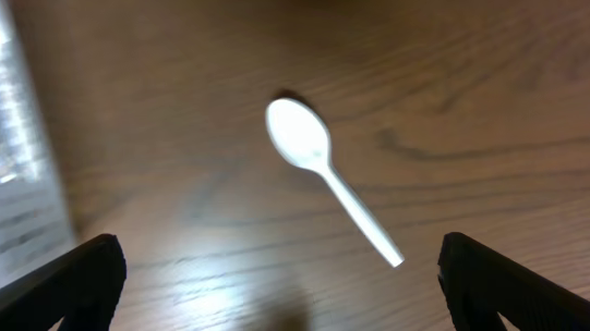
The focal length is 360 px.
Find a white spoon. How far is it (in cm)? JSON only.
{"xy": [298, 131], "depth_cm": 28.9}
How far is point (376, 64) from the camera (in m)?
0.290
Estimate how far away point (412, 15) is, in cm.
28.9
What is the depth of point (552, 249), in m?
0.291
